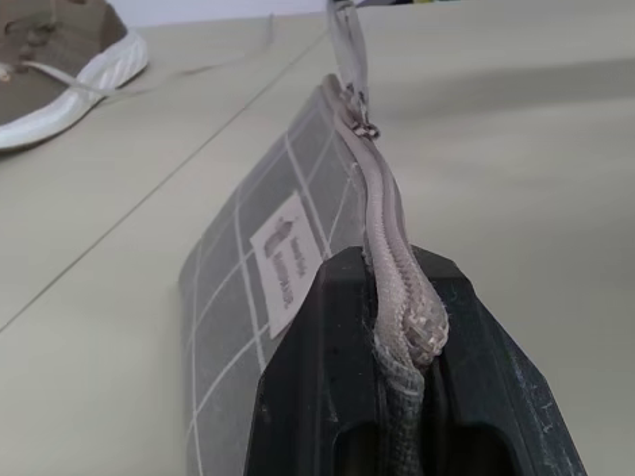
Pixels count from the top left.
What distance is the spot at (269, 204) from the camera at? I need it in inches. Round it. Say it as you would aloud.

Seven inches.

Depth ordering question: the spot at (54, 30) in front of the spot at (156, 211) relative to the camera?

No.

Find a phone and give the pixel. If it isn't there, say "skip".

skip

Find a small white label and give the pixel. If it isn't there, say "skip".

(287, 260)

